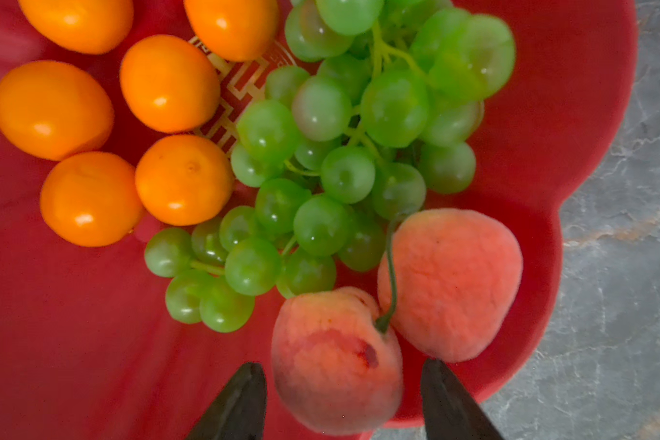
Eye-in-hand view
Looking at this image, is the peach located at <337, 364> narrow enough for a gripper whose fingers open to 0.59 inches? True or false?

false

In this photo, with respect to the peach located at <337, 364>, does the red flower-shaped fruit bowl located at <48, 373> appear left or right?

left

